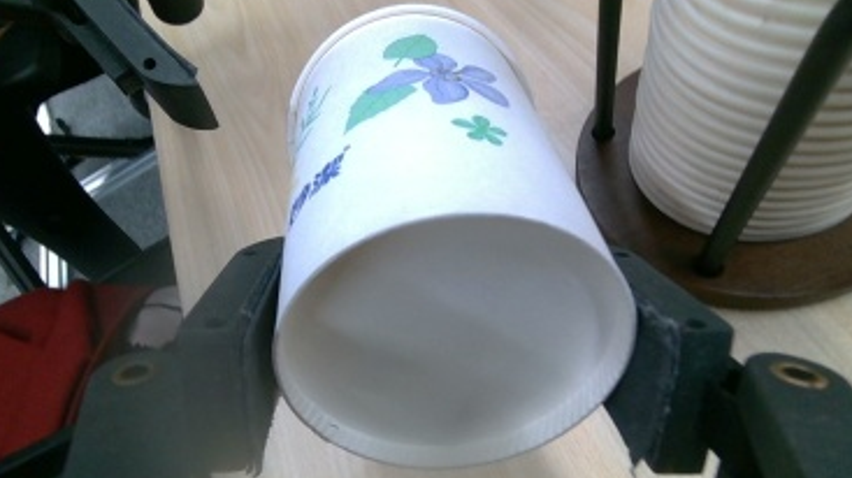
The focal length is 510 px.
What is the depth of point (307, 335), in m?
0.063
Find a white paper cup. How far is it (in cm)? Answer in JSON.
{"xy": [456, 321], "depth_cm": 6.3}
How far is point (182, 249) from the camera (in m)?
0.259
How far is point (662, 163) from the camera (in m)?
0.160
